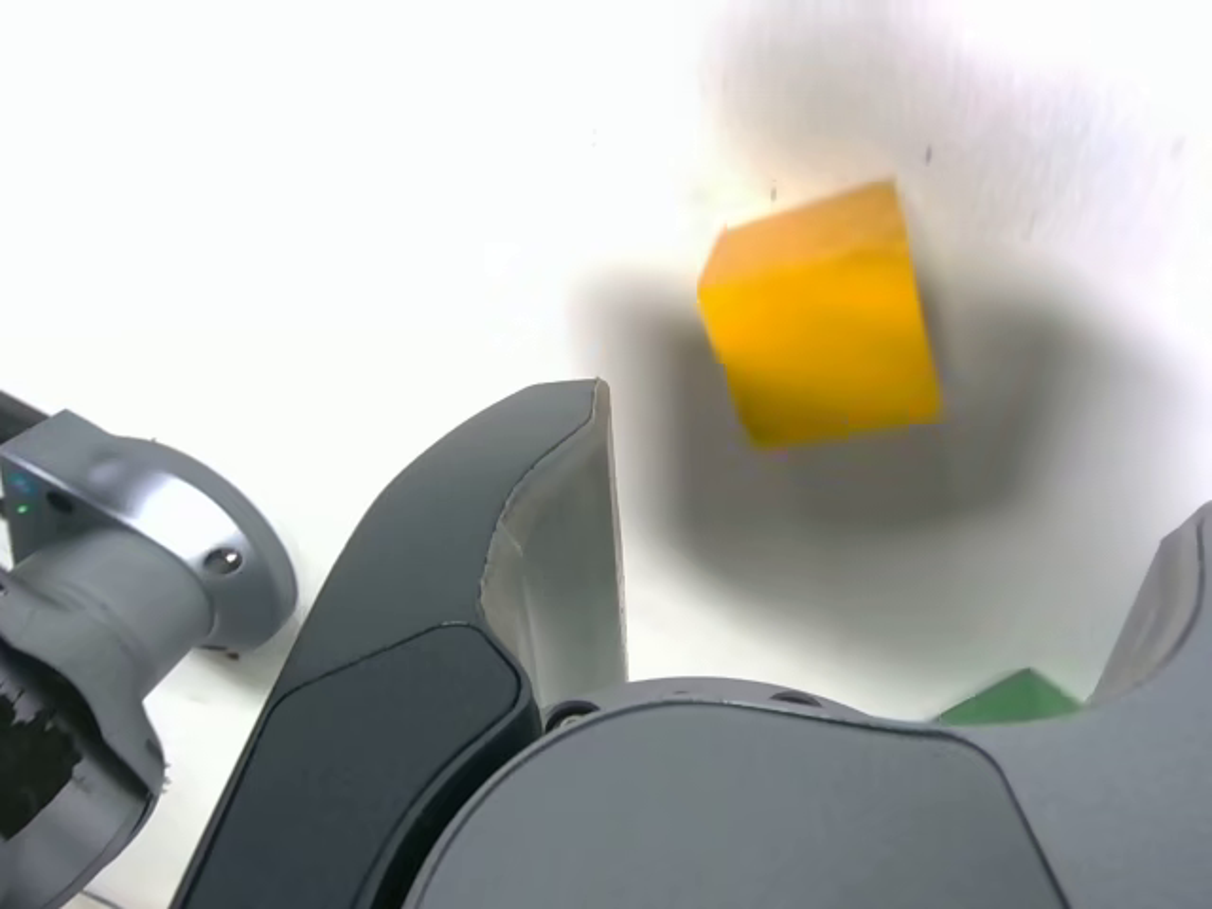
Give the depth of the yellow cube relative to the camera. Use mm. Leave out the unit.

143

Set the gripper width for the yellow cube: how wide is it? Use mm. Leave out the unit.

40

